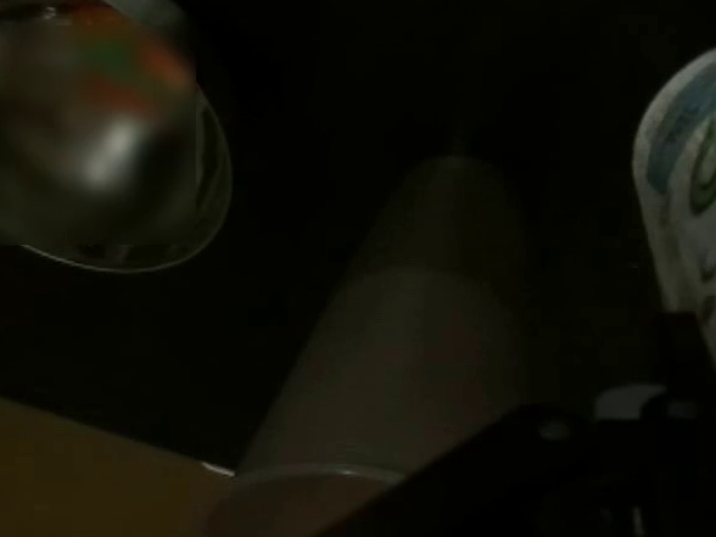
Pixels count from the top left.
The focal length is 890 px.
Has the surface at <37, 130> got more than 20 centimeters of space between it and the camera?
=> yes
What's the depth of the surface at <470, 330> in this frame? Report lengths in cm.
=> 28 centimeters
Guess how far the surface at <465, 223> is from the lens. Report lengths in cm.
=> 33 centimeters
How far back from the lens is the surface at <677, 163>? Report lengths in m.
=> 0.17 meters
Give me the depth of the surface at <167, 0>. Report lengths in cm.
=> 32 centimeters
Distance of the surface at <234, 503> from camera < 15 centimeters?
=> no
